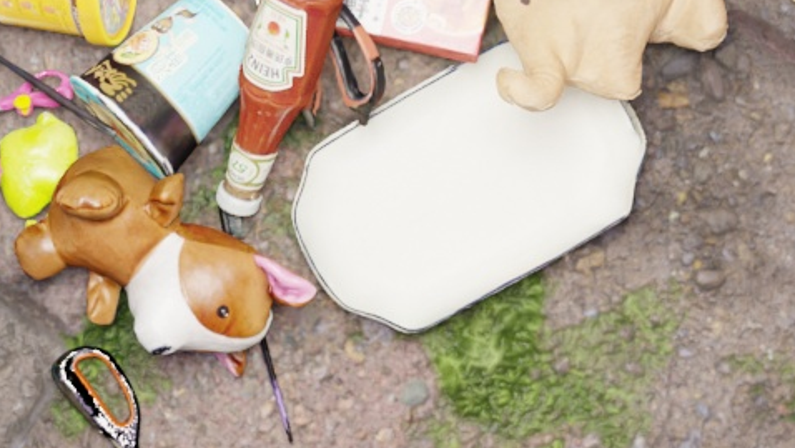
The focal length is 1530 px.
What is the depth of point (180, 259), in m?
1.046
